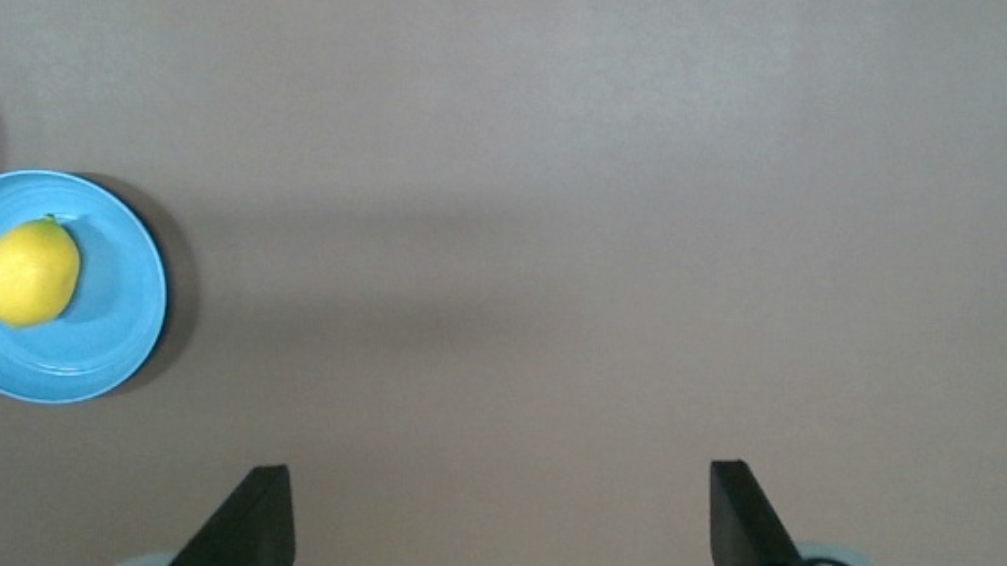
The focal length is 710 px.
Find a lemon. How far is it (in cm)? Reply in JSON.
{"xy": [26, 283], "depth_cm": 54.6}
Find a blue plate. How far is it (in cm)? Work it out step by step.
Pixel: (79, 356)
Edge pixels: (63, 173), (63, 402)
Apparent size = 402 - 173 = 229 px
Real size ≈ 19.5 cm
Distance = focal length · real size / apparent size = 710 · 19.5 / 229 = 60.5 cm
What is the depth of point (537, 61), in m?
0.594
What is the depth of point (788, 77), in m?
0.600
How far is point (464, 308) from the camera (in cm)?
62.0
